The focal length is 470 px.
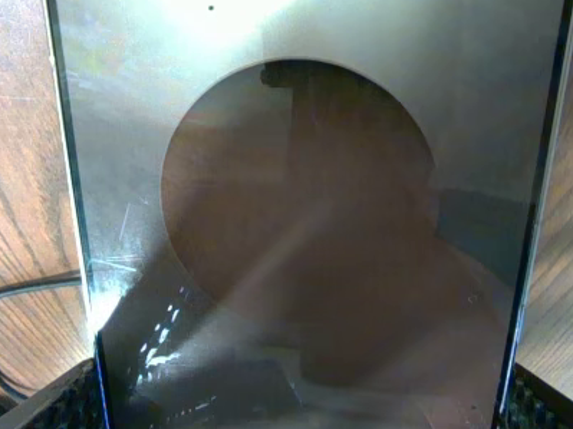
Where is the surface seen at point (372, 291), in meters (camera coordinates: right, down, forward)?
(0.016, 0.015, 0.087)

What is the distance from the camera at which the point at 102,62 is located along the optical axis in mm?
78

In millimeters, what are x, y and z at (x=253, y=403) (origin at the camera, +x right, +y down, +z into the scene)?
(-7, 39, 95)

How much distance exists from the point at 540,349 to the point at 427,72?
0.385 meters

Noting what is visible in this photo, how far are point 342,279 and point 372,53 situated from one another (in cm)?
4.0

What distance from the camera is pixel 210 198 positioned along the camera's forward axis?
84 millimetres

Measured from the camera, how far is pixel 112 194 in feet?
0.279

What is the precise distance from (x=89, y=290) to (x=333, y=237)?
0.047 metres

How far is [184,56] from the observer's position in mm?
77

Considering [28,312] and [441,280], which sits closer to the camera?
[441,280]

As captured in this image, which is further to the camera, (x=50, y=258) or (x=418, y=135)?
(x=50, y=258)

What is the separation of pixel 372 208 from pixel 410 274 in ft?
0.048

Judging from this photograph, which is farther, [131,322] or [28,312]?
[28,312]

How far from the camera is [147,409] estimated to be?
0.096 meters

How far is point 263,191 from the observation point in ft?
0.272

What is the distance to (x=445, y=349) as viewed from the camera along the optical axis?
0.088 m

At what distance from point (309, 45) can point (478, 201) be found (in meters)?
0.039

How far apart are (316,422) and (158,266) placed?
46 mm

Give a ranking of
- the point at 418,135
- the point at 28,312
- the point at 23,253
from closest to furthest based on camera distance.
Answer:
the point at 418,135
the point at 23,253
the point at 28,312

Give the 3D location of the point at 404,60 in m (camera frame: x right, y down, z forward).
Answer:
(0.019, -0.024, 0.074)

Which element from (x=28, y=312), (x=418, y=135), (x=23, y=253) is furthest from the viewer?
(x=28, y=312)

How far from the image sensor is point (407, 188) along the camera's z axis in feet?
0.265

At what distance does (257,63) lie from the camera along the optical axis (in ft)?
0.250
